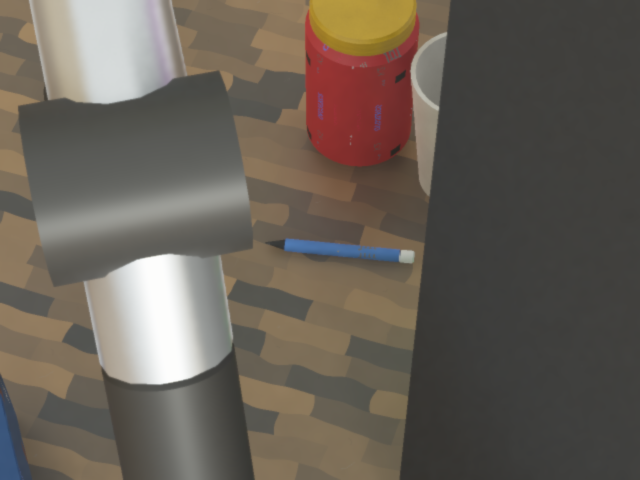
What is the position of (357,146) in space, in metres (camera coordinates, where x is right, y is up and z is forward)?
(0.025, 0.063, 0.953)

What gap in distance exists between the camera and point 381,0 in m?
0.893

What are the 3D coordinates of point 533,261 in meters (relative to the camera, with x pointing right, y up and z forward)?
(0.076, -0.008, 0.504)

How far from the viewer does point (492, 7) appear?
44.8cm

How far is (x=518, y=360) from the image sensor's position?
1.825 feet

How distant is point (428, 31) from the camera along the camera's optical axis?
41.34 inches

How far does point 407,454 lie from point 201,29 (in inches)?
16.95

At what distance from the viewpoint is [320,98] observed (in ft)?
3.052

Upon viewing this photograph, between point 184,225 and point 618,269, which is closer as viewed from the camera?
point 618,269

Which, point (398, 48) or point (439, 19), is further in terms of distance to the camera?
point (439, 19)

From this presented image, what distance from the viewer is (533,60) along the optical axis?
0.440 m

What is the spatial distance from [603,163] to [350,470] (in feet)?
1.488

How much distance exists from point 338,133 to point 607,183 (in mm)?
521

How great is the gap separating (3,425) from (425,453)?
0.229m

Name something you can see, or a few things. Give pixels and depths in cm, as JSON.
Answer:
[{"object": "pen", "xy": [344, 250], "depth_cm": 93.0}]

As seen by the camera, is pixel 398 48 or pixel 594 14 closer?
pixel 594 14

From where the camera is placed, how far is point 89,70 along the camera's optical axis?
0.489 metres

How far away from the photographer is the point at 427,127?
0.894 meters
